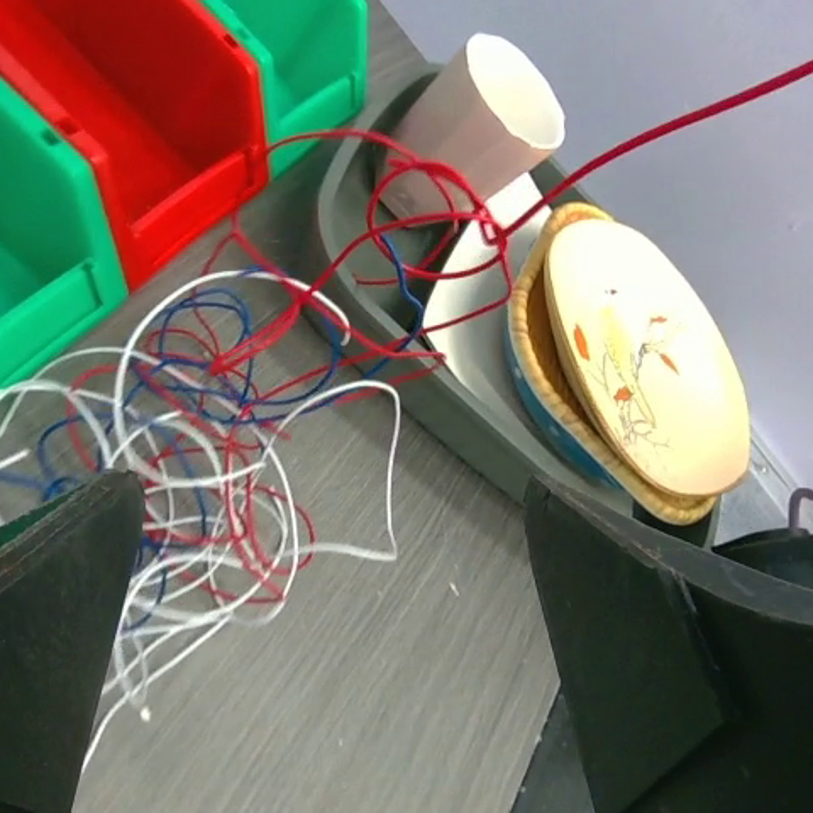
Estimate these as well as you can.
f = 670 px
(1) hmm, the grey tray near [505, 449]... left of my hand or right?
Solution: right
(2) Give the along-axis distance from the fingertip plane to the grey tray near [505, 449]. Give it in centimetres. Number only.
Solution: 14.4
